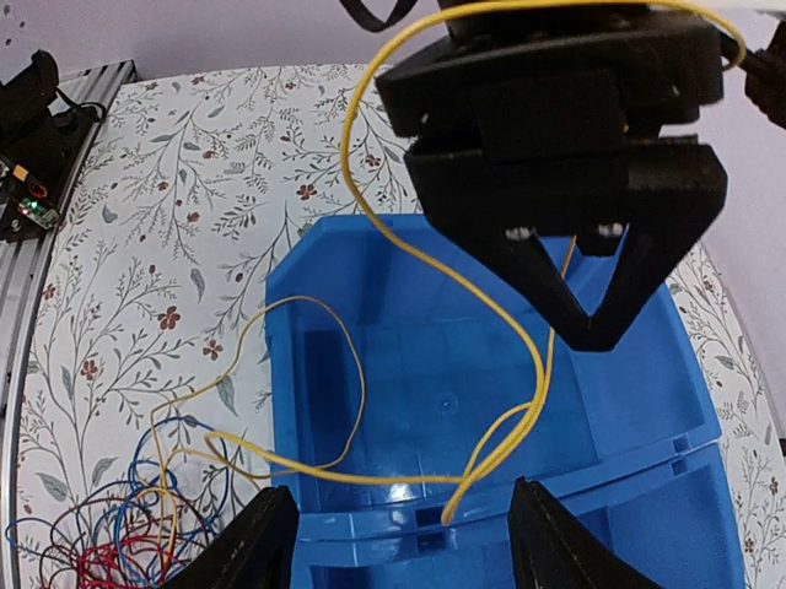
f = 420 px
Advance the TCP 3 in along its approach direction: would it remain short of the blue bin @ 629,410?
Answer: yes
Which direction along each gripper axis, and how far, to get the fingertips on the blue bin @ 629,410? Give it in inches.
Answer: right: 6.1 in, down: 3.4 in, forward: 4.8 in
